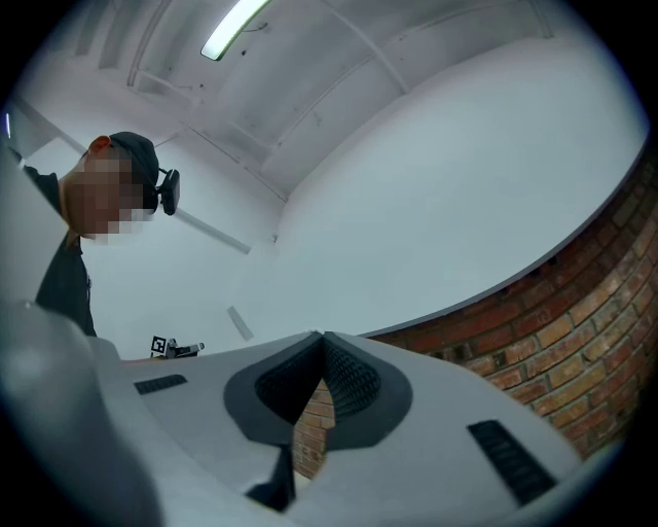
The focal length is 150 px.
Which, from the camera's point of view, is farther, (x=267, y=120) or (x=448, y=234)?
(x=267, y=120)

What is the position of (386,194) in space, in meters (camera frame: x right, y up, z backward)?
(0.247, 0.274, -0.601)

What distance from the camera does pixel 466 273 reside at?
291mm

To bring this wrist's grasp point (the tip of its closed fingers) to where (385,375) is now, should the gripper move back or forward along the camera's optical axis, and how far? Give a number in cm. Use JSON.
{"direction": "back", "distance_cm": 4.9}

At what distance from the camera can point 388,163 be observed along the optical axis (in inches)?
26.65

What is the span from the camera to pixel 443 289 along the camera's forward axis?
31.8 cm

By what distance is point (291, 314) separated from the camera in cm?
71.4

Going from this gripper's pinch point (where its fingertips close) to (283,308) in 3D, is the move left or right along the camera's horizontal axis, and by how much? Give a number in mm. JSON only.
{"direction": "left", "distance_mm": 223}

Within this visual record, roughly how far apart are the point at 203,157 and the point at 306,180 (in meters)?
1.100

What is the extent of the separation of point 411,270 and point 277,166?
1.755m

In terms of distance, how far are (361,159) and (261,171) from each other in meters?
1.241

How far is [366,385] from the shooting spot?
63 mm

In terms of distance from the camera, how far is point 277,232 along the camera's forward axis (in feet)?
4.779

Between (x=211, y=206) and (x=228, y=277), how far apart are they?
0.599m

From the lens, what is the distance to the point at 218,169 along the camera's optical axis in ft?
4.018

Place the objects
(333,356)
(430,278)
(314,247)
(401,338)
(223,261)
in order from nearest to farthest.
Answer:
(333,356) → (430,278) → (401,338) → (314,247) → (223,261)

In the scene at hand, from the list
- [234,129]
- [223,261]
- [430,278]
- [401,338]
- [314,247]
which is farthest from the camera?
[234,129]

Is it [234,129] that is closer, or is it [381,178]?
[381,178]

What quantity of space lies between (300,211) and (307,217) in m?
0.203

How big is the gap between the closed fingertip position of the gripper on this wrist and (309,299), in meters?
0.577

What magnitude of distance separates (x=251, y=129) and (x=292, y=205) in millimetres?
1024

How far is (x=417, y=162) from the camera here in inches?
21.11

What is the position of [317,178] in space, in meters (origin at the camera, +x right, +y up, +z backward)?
(-0.088, 0.737, -1.326)

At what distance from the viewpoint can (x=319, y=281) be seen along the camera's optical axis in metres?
0.672

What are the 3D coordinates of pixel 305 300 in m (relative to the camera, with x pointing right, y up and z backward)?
(-0.095, -0.183, -0.684)

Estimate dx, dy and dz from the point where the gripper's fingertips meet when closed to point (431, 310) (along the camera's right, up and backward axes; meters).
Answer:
(0.255, -0.068, -0.214)

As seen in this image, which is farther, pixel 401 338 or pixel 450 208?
pixel 401 338
